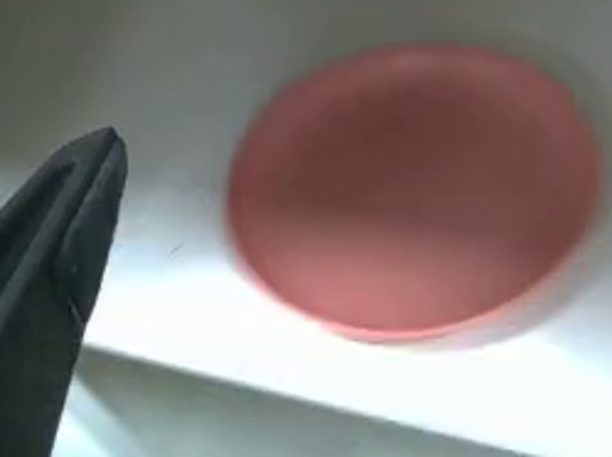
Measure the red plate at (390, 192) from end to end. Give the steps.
True size ≈ 17.1 cm
Opposite edges: (227, 188), (603, 199)
Size in the image = √((603 − 227)² + (199 − 188)²) = 376 px
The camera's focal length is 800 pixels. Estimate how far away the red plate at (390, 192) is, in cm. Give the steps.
Distance = focal length × true size ÷ size in the image = 800 × 17.1 ÷ 376 = 36.4 cm
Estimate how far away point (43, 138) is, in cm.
43.1
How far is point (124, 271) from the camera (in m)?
0.369
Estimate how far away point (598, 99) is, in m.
0.379
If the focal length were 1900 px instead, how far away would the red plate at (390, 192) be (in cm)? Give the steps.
Distance = focal length × true size ÷ size in the image = 1900 × 17.1 ÷ 376 = 86.4 cm
